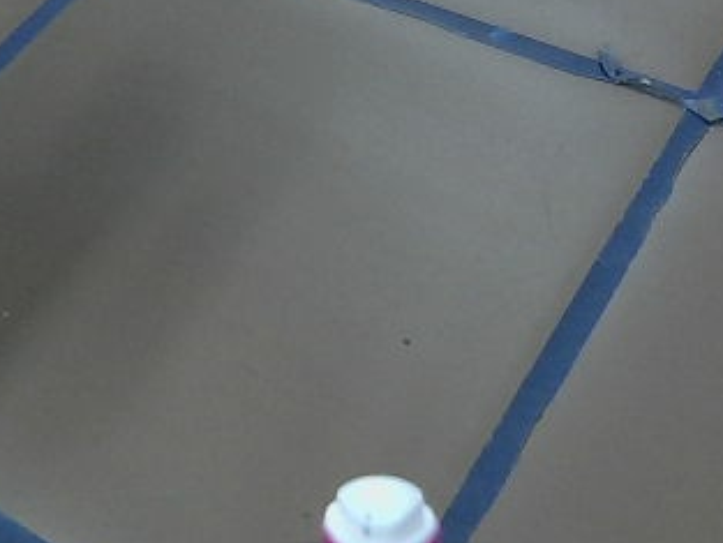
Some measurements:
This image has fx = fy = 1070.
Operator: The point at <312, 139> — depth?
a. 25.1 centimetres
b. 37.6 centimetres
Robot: b. 37.6 centimetres
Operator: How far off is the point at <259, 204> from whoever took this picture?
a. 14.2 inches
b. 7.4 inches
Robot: a. 14.2 inches
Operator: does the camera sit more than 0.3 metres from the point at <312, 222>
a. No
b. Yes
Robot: b. Yes
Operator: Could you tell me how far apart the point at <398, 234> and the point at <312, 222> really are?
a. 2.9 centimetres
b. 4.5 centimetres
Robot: a. 2.9 centimetres
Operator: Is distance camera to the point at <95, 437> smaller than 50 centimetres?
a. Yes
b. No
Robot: a. Yes
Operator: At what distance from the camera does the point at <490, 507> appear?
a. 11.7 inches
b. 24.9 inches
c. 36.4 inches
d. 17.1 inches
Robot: a. 11.7 inches
